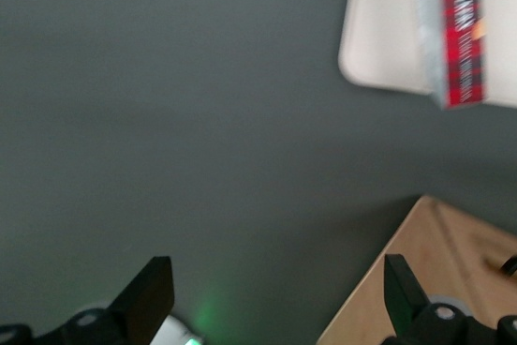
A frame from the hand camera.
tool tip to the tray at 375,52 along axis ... 31.5 centimeters
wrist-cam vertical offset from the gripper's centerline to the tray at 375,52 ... up by 11.3 centimeters
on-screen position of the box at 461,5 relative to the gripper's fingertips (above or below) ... above
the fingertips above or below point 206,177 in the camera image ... below
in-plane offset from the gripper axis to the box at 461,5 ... right by 16.1 centimeters, up by 14.7 centimeters
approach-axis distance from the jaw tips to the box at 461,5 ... 19.9 centimeters
